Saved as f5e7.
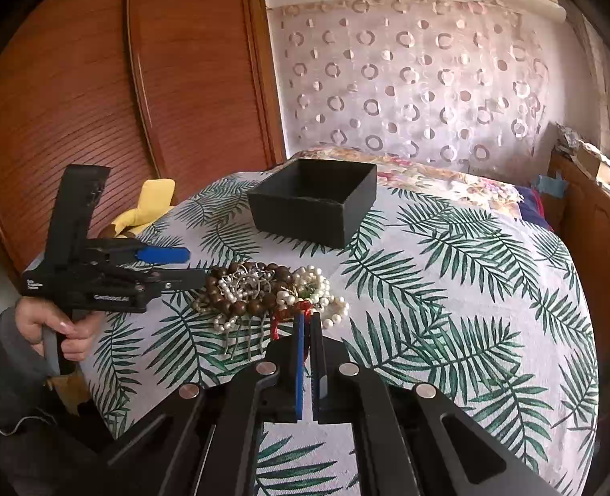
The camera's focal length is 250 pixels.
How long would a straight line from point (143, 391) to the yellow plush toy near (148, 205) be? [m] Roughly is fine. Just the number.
0.60
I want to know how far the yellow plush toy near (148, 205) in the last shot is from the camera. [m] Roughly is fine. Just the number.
0.60
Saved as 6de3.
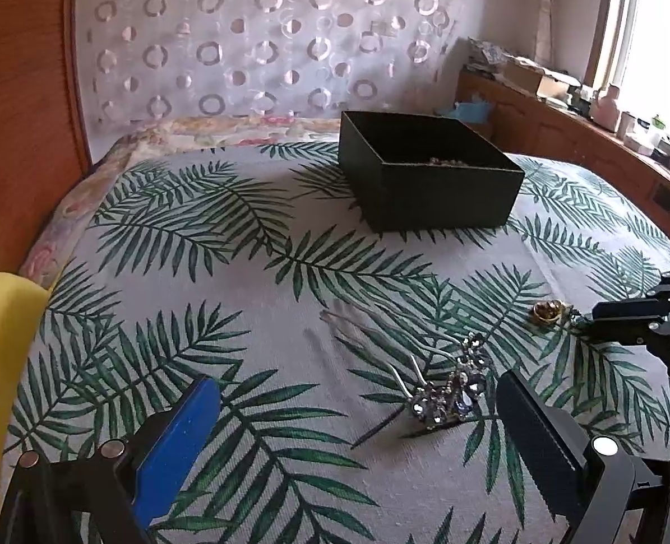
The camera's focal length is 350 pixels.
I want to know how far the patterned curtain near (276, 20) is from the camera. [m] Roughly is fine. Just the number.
1.57
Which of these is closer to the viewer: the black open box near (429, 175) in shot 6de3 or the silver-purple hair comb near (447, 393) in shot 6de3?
silver-purple hair comb
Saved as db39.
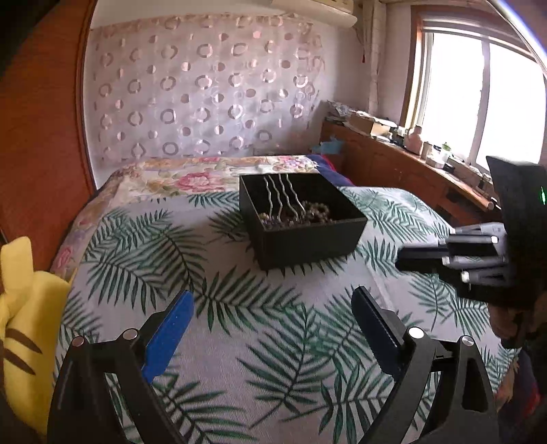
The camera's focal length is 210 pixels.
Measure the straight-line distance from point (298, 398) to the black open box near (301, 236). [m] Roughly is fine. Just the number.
0.15
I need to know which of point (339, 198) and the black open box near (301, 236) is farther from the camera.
point (339, 198)
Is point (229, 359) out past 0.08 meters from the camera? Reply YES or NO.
YES
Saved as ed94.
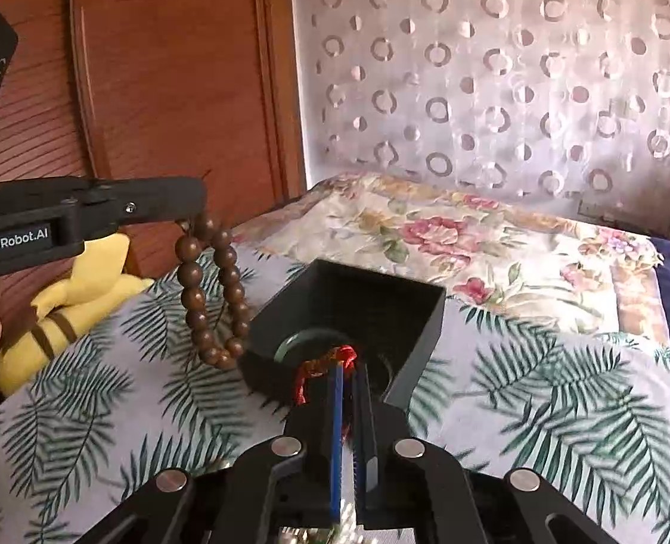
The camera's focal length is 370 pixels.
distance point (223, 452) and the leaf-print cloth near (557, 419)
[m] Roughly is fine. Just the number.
0.26
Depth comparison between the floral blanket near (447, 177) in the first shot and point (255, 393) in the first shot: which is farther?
floral blanket near (447, 177) in the first shot
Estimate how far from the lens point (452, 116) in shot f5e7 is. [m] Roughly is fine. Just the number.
1.48
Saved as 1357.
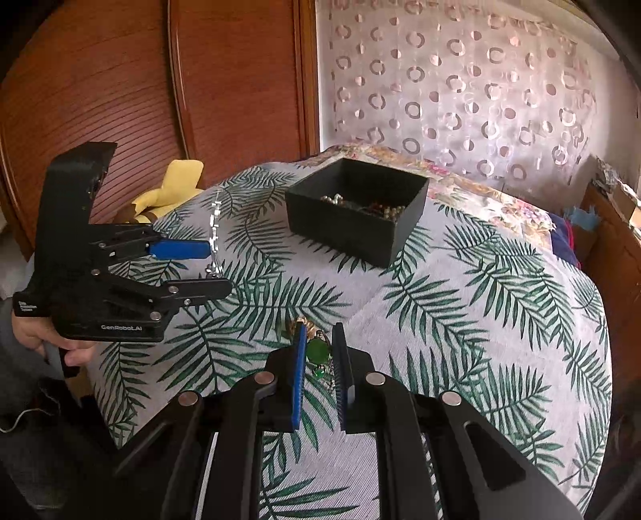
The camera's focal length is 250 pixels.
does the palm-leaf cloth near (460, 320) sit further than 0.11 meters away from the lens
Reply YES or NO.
YES
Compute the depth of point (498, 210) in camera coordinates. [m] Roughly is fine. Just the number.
0.90
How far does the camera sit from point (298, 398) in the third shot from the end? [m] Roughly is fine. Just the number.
0.12
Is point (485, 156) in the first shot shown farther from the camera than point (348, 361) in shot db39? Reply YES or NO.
YES
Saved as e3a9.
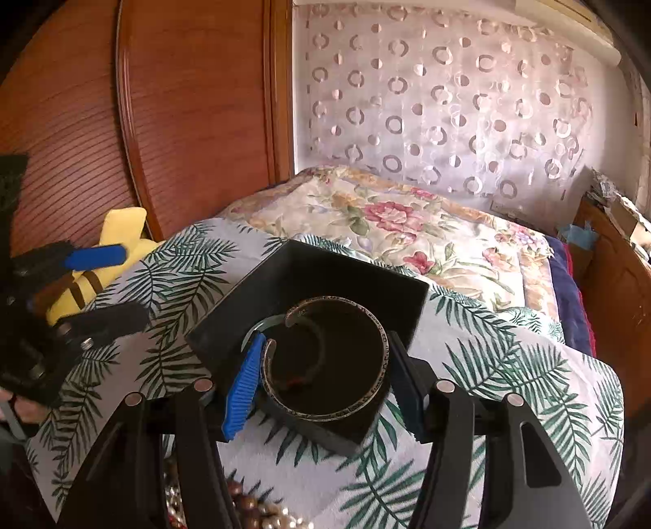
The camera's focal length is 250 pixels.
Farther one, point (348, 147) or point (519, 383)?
point (348, 147)
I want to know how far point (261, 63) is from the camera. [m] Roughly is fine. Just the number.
0.83
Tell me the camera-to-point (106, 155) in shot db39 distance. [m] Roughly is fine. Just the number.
1.49
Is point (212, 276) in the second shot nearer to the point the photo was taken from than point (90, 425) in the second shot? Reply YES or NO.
NO
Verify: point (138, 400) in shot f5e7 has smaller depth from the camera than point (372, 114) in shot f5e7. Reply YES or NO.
YES
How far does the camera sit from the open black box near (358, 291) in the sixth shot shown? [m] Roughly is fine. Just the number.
0.20
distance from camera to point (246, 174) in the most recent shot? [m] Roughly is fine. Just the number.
1.09
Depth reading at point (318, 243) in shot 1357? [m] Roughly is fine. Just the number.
0.28
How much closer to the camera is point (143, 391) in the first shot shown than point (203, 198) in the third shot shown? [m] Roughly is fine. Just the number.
0.18
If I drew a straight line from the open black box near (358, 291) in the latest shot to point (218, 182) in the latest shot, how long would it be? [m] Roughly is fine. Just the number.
0.98
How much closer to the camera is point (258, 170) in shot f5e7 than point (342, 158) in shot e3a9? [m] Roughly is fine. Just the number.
0.60
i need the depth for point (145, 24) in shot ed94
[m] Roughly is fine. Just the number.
0.74
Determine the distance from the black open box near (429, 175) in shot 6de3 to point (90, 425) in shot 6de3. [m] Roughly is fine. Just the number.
0.26
